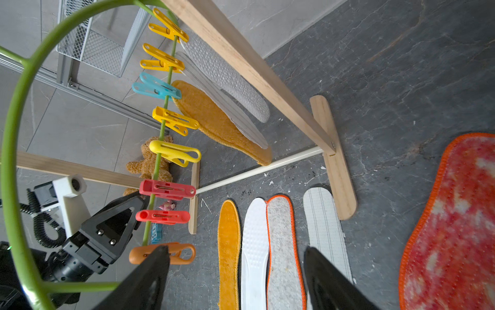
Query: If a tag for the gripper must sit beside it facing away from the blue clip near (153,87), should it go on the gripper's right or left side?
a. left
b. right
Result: b
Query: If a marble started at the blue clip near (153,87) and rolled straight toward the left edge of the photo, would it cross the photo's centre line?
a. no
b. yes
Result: a
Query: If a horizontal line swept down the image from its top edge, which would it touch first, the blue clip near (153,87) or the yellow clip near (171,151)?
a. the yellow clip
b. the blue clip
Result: b
